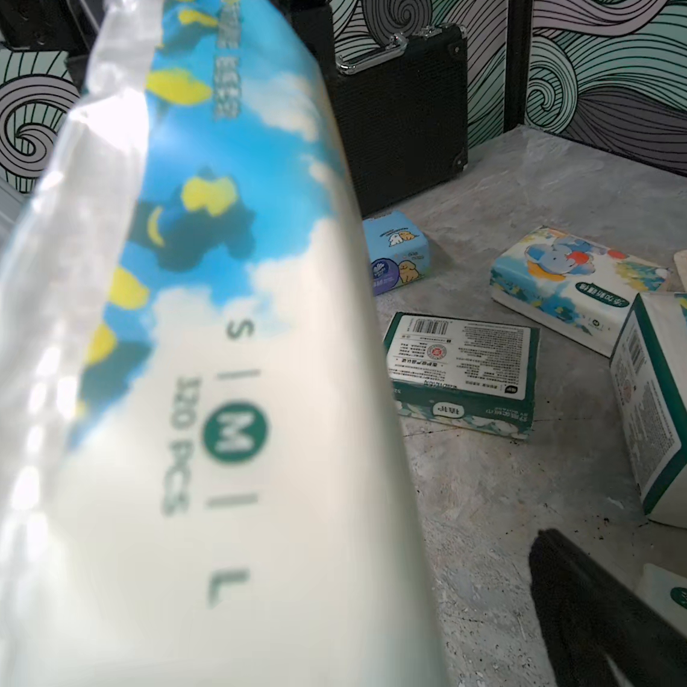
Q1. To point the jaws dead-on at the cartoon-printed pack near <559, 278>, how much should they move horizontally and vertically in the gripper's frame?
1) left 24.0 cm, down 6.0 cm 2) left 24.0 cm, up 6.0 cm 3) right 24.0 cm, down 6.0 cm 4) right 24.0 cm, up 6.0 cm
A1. 3

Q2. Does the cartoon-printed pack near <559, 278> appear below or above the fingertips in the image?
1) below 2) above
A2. 2

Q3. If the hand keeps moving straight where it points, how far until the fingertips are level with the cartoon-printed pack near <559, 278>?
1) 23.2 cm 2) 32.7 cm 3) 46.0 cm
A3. 2

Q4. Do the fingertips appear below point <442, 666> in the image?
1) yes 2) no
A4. 2

